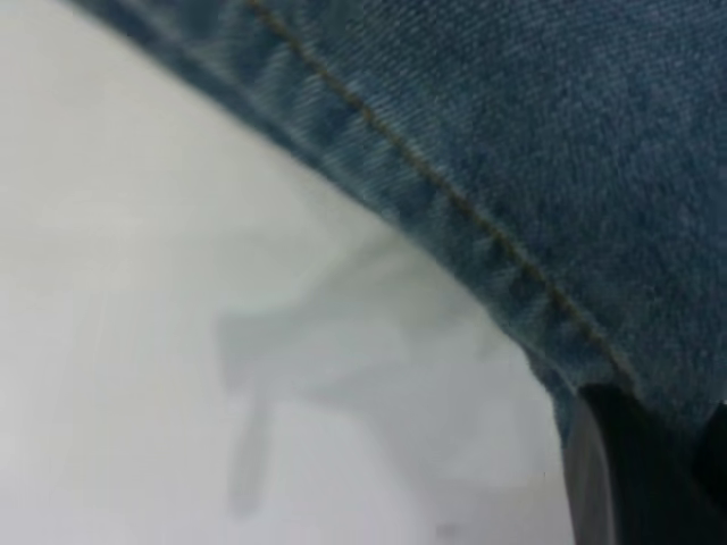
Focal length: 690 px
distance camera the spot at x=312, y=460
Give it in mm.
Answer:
164 mm
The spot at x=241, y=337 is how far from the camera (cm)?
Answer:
15.7 cm
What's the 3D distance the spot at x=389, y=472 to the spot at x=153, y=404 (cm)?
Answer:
5.7 cm
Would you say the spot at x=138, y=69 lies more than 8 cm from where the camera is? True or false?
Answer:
true
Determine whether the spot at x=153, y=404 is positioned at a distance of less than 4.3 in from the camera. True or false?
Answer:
false
